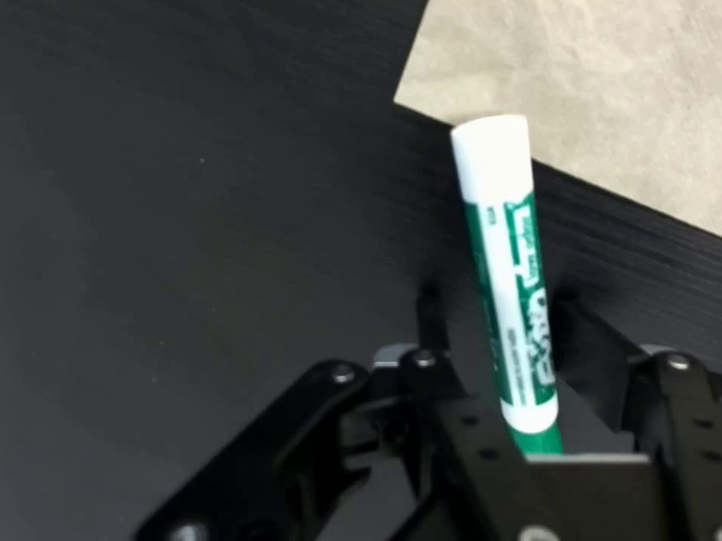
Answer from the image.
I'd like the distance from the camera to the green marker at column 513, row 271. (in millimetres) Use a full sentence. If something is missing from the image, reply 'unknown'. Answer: The camera sees the green marker at column 513, row 271 at a depth of 139 millimeters.
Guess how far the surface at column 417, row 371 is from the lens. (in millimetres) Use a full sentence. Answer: The camera sees the surface at column 417, row 371 at a depth of 120 millimeters.
